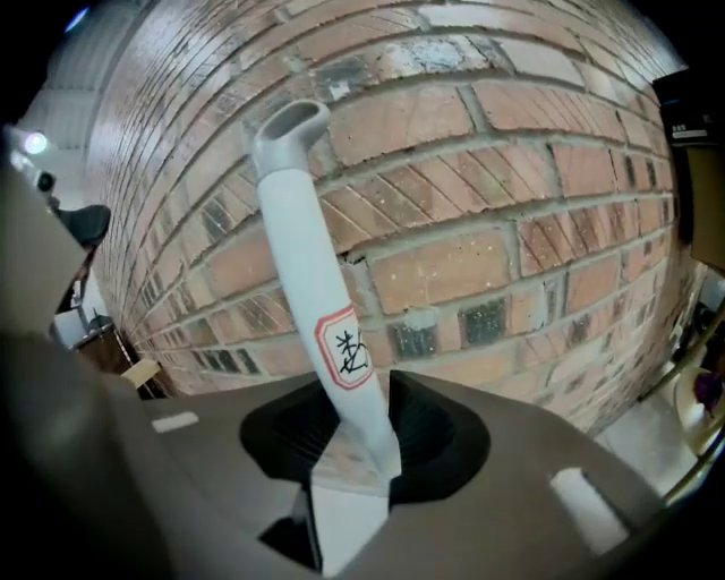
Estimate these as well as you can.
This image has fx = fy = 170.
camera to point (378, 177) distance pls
I'd say 10.8 centimetres.

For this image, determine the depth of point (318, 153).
Roughly 10.8 centimetres.

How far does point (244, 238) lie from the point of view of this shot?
Maybe 14.3 centimetres.

